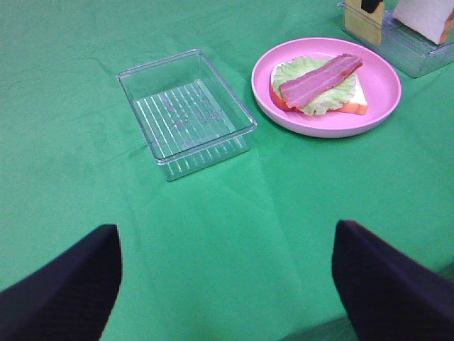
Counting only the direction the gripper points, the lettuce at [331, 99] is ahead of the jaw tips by 38.4 cm.
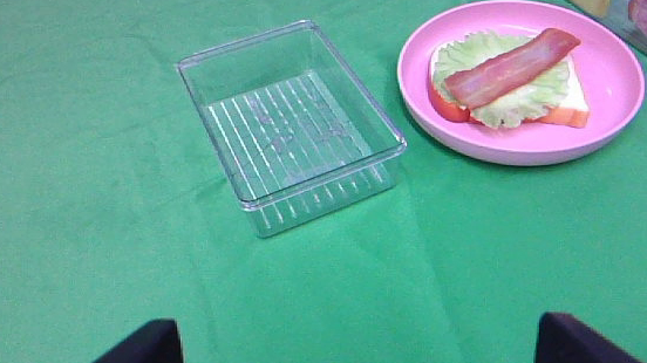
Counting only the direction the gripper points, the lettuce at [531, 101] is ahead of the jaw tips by 38.9 cm.
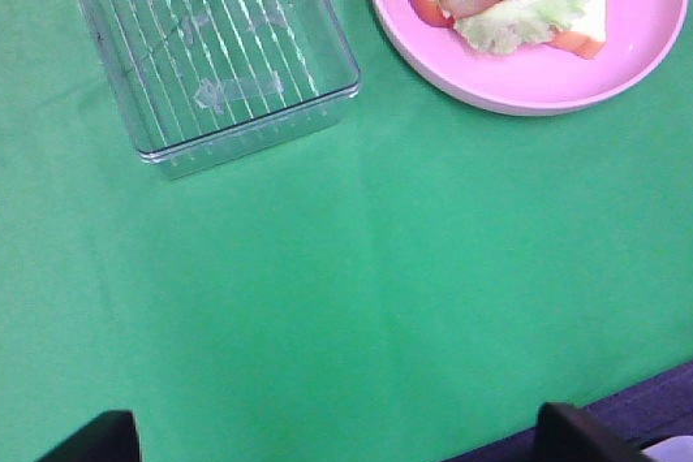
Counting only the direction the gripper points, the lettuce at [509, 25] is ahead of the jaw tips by 33.7 cm.
